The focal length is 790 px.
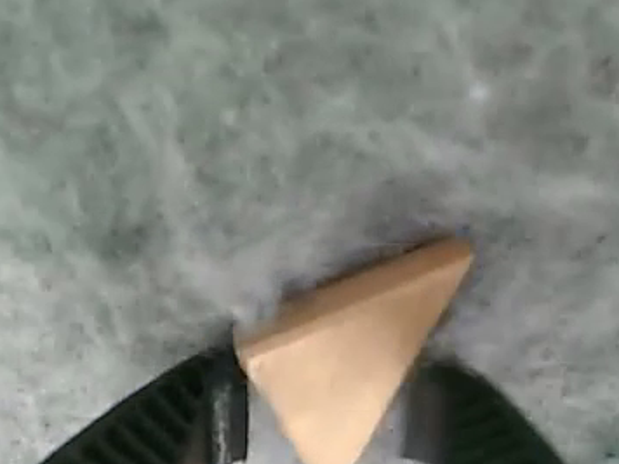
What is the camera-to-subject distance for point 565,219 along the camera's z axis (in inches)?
4.19

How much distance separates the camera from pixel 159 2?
0.093 m

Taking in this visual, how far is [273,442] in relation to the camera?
0.416 feet

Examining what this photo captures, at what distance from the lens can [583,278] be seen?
111mm

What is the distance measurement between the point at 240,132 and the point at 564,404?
2.55 inches

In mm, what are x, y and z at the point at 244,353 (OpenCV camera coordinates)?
(-9, 17, 111)

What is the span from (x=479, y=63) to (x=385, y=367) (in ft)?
0.139

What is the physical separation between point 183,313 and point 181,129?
2.9 centimetres

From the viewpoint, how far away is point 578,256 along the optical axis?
109 millimetres

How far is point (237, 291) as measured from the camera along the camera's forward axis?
0.368 ft

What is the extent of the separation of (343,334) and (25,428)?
0.183 feet

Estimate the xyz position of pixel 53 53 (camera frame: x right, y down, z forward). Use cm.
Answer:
(-3.2, -2.2, 9.6)

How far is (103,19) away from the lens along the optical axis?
9.4 cm

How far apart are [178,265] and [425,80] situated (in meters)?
0.042

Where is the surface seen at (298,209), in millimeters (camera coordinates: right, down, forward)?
(-2, -3, 106)

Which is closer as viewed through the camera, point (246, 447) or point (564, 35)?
point (564, 35)

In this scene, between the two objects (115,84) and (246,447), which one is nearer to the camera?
(115,84)

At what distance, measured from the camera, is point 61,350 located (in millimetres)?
118

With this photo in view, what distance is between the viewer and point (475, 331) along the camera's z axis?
0.115 metres
